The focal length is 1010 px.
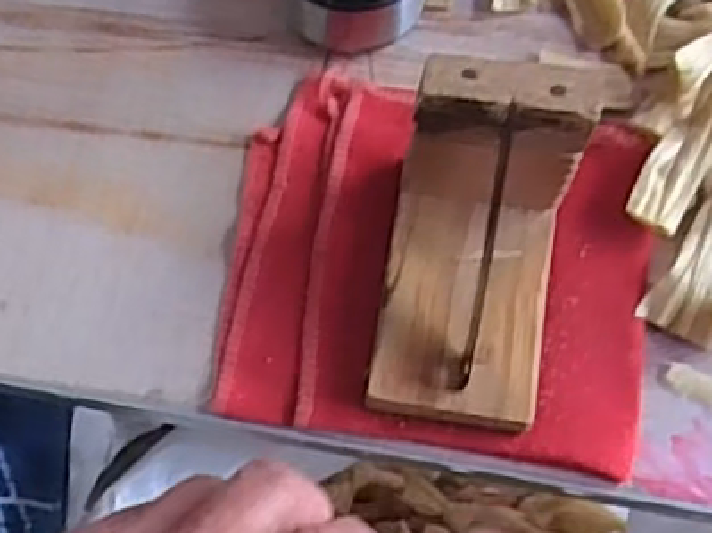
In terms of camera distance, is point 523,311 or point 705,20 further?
point 705,20

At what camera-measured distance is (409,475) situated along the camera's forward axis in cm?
68.5

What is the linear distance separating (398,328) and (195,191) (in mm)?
113

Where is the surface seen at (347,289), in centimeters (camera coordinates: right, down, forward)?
(-0.4, 0.9, 40.5)

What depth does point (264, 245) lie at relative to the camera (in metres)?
0.417

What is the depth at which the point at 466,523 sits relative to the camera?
65.7 centimetres

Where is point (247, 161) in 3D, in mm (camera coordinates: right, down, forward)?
(-47, -45, 440)

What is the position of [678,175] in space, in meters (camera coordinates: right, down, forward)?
(0.128, -0.035, 0.425)

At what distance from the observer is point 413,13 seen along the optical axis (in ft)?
1.510

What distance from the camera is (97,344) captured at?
0.400 meters

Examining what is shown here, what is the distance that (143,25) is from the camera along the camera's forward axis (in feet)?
1.560

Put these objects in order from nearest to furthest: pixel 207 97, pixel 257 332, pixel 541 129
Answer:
pixel 541 129 → pixel 257 332 → pixel 207 97

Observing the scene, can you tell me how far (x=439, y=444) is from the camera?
38.3 centimetres

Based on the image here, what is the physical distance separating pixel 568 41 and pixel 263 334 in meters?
0.195

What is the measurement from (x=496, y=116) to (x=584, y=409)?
0.114 m

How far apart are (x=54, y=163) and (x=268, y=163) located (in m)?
0.094

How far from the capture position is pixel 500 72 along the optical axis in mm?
361

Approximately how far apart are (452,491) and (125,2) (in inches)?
15.15

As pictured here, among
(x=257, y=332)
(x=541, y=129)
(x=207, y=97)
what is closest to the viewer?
(x=541, y=129)

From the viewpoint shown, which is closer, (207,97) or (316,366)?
(316,366)

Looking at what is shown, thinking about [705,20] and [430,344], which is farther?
[705,20]

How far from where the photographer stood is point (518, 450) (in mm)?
379

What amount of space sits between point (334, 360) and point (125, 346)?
0.085 metres
